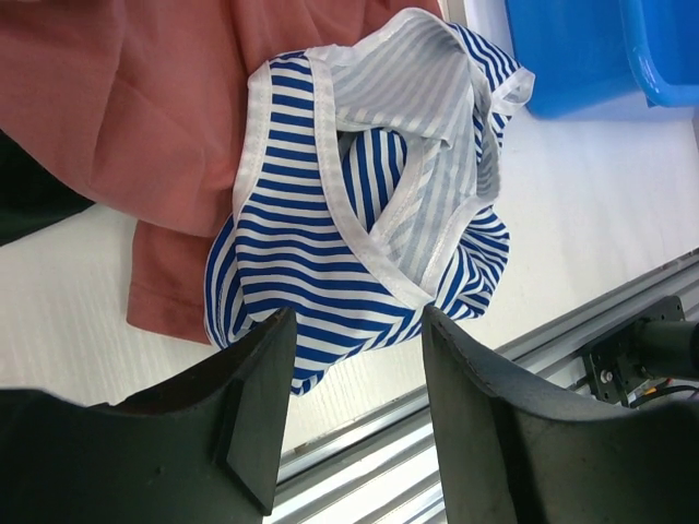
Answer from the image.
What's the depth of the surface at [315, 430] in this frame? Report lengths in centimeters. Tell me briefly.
The surface at [315, 430] has a depth from the camera of 29.6 cm.

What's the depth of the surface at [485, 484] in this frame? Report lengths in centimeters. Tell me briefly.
The surface at [485, 484] has a depth from the camera of 7.4 cm.

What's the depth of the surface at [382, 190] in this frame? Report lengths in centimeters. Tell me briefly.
The surface at [382, 190] has a depth from the camera of 24.7 cm.

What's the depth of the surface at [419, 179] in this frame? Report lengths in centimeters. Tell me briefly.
The surface at [419, 179] has a depth from the camera of 24.5 cm.

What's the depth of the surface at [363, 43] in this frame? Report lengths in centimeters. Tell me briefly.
The surface at [363, 43] has a depth from the camera of 30.6 cm.

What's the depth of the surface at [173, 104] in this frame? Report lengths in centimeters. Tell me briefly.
The surface at [173, 104] has a depth from the camera of 18.2 cm.

